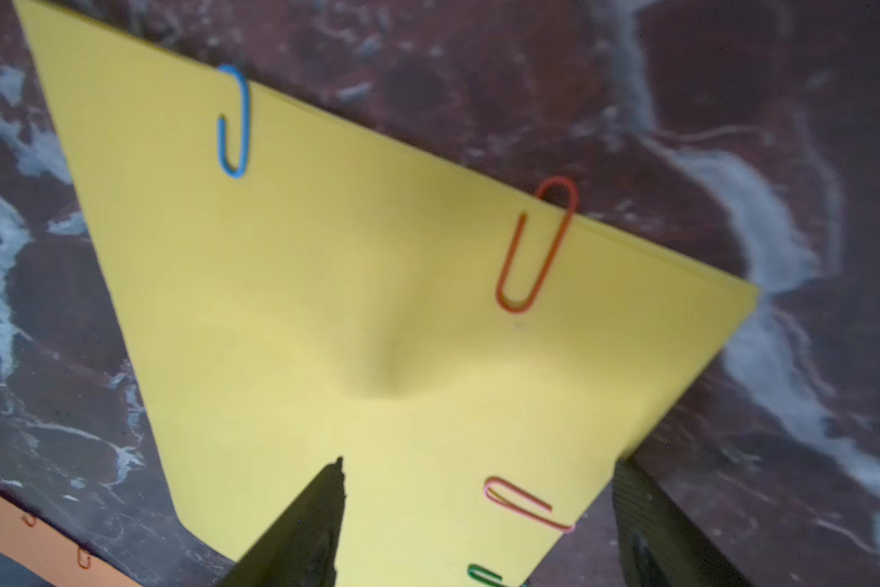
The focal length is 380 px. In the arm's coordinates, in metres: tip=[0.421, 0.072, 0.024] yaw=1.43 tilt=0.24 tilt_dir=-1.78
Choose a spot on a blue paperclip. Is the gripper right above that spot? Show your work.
Blue paperclip: pixel (237, 172)
Where the gripper would land: (487, 451)
Offset right in the picture ≈ -0.057 m
Offset up in the picture ≈ 0.068 m
Picture right, in the arm's axes = (cos(yaw), sin(yaw)) = (cos(1.43), sin(1.43)) = (0.140, 0.990)
Picture up, in the arm's axes = (-sin(yaw), cos(yaw)) = (-0.990, 0.140)
Move = offset right × picture right + offset up × picture up = -0.057 × (0.140, 0.990) + 0.068 × (-0.990, 0.140) = (-0.075, -0.047) m
Goal = tip + move = (0.421, 0.072) + (-0.075, -0.047) = (0.346, 0.025) m
Distance to move = √((-0.075)² + (-0.047)²) = 0.089 m
Lined up (within 0.02 m)? 0.089 ≥ 0.02, so no
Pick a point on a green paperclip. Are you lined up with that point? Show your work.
Green paperclip: pixel (477, 573)
Where the gripper would land: (487, 451)
Offset right in the picture ≈ -0.004 m
Offset up in the picture ≈ -0.064 m
Picture right, in the arm's axes = (cos(yaw), sin(yaw)) = (cos(1.43), sin(1.43)) = (0.140, 0.990)
Picture up, in the arm's axes = (-sin(yaw), cos(yaw)) = (-0.990, 0.140)
Move = offset right × picture right + offset up × picture up = -0.004 × (0.140, 0.990) + (-0.064) × (-0.990, 0.140) = (0.063, -0.013) m
Goal = tip + move = (0.421, 0.072) + (0.063, -0.013) = (0.484, 0.059) m
Distance to move = √(0.063² + (-0.013)²) = 0.064 m
Lined up (within 0.02 m)? 0.064 ≥ 0.02, so no
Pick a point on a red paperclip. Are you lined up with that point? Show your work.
Red paperclip: pixel (563, 181)
Where the gripper would land: (487, 451)
Offset right in the picture ≈ 0.013 m
Offset up in the picture ≈ 0.071 m
Picture right, in the arm's axes = (cos(yaw), sin(yaw)) = (cos(1.43), sin(1.43)) = (0.140, 0.990)
Picture up, in the arm's axes = (-sin(yaw), cos(yaw)) = (-0.990, 0.140)
Move = offset right × picture right + offset up × picture up = 0.013 × (0.140, 0.990) + 0.071 × (-0.990, 0.140) = (-0.068, 0.023) m
Goal = tip + move = (0.421, 0.072) + (-0.068, 0.023) = (0.353, 0.095) m
Distance to move = √((-0.068)² + 0.023²) = 0.072 m
Lined up (within 0.02 m)? 0.072 ≥ 0.02, so no
